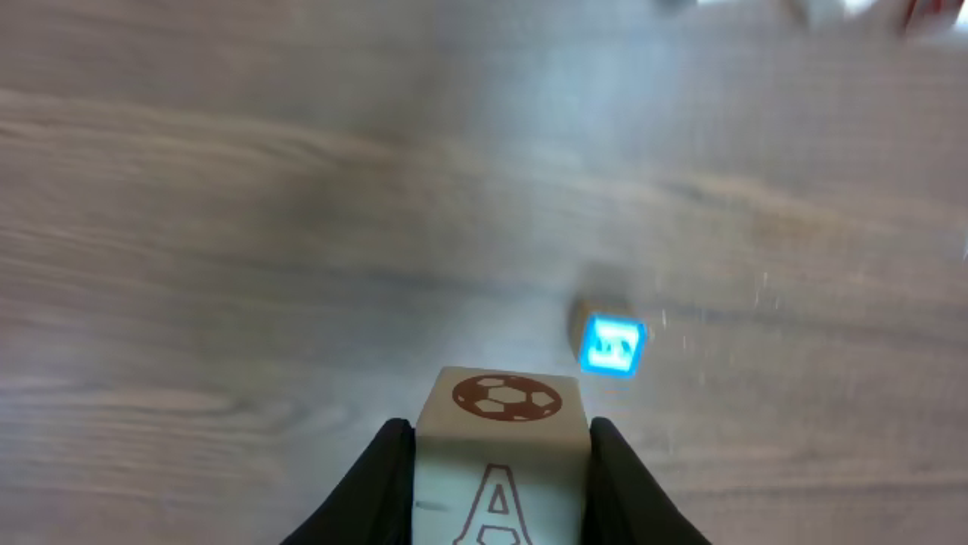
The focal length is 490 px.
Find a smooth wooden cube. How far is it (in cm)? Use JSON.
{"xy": [502, 424], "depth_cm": 8.6}
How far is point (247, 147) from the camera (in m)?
0.25
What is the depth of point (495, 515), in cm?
8.3
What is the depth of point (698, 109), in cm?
24.5
